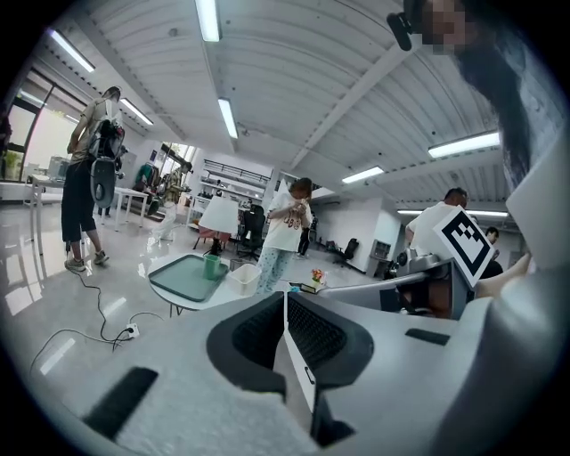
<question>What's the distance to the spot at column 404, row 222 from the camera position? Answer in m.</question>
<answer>~4.380 m</answer>
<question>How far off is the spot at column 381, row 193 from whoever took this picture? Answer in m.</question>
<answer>~3.785 m</answer>
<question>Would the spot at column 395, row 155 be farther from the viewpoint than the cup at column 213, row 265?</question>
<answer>yes</answer>
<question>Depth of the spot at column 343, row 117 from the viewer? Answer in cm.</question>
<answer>~171.0 cm</answer>
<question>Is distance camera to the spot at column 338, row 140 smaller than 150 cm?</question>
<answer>no</answer>
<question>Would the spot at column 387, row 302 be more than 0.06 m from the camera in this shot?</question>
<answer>yes</answer>
